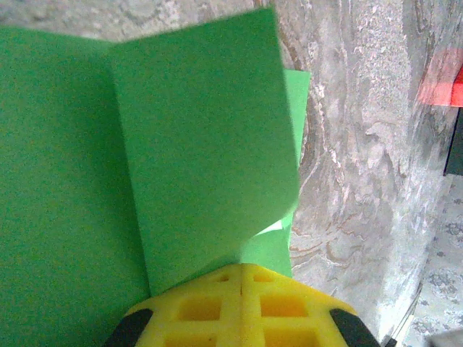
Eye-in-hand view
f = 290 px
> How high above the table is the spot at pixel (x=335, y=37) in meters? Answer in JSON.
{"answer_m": 0.000}
